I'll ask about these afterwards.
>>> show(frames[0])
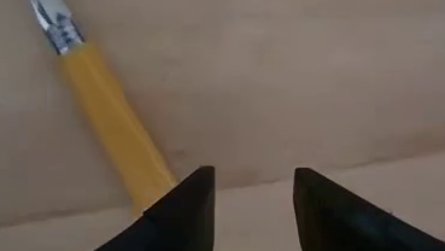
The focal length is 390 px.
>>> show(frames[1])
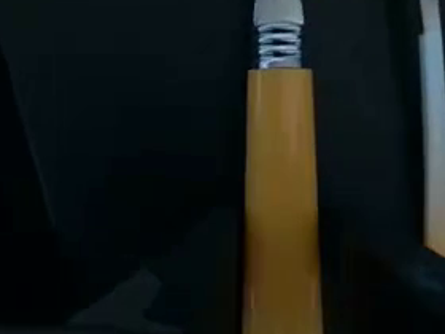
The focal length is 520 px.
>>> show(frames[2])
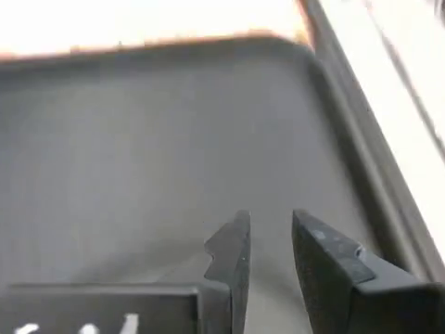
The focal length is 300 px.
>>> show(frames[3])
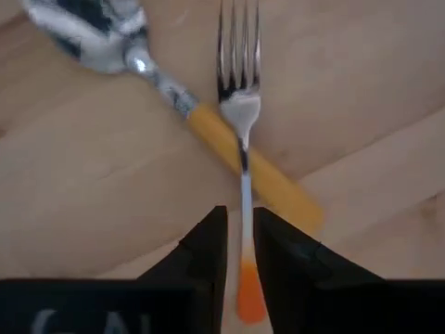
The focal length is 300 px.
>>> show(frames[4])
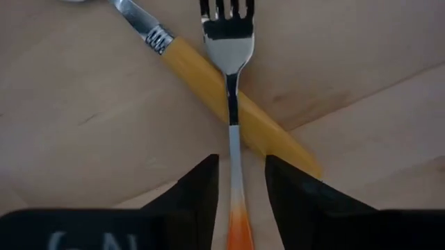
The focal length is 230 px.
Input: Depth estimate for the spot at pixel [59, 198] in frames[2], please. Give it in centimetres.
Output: approximately 24.7 cm
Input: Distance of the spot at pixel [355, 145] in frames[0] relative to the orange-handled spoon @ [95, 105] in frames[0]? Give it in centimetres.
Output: approximately 11.1 cm
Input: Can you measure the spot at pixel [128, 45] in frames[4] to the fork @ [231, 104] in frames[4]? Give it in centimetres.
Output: approximately 5.6 cm
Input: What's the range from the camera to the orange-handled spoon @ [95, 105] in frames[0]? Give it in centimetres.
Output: approximately 14.3 cm
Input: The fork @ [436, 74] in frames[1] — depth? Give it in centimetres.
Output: approximately 10.2 cm
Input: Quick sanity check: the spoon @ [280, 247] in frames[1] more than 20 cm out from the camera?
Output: nope
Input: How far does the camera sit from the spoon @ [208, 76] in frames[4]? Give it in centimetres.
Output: approximately 10.0 cm
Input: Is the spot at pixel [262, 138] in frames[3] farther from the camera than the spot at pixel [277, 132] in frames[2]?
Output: nope
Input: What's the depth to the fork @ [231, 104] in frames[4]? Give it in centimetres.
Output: approximately 10.1 cm
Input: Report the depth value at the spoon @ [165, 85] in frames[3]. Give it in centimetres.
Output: approximately 15.4 cm
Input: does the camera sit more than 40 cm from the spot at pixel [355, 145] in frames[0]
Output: nope
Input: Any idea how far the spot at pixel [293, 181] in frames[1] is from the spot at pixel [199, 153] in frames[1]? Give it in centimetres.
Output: approximately 1.9 cm
